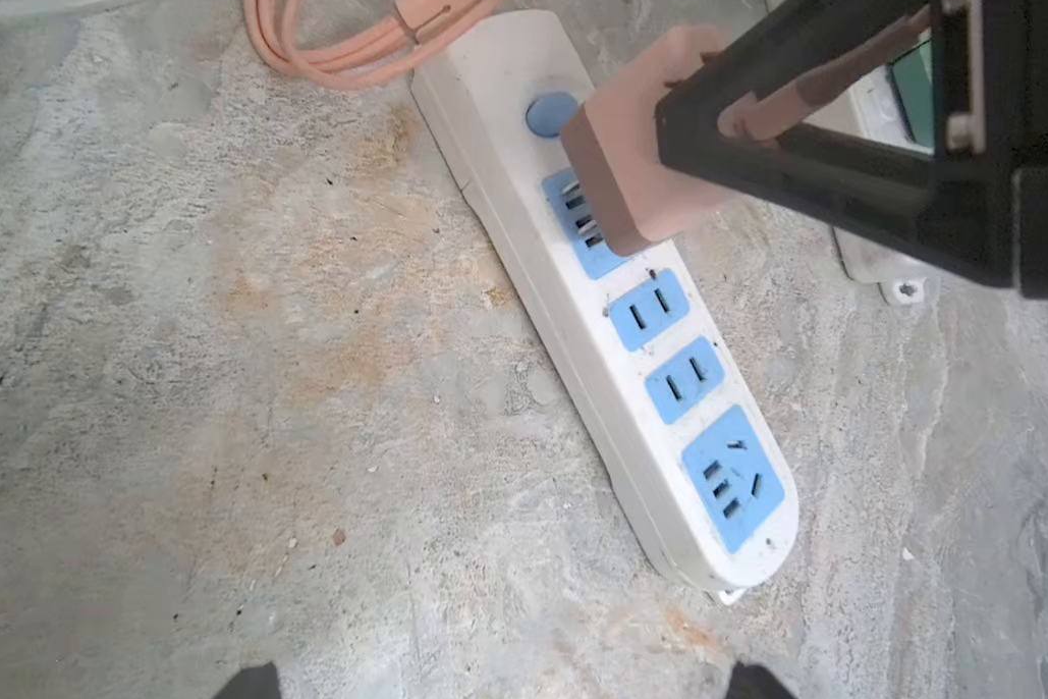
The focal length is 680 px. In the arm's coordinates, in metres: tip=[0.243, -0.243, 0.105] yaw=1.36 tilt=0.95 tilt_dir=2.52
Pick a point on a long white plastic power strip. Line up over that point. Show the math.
Long white plastic power strip: at (703, 483)
Spot straight below the gripper: (330, 640)
Offset right in the picture ≈ 0.104 m
Offset up in the picture ≈ 0.039 m
Picture right, in the arm's axes = (cos(yaw), sin(yaw)) = (cos(1.36), sin(1.36)) = (0.209, 0.978)
Picture up, in the arm's axes = (-sin(yaw), cos(yaw)) = (-0.978, 0.209)
Move = offset right · picture right + offset up · picture up = 0.104 · (0.209, 0.978) + 0.039 · (-0.978, 0.209) = (-0.016, 0.110) m
New position = tip + move = (0.243, -0.243) + (-0.016, 0.110) = (0.227, -0.133) m
Distance to move = √((-0.016)² + 0.110²) = 0.111 m
Lined up before the move (within 0.02 m)? 0.111 ≥ 0.02, so no
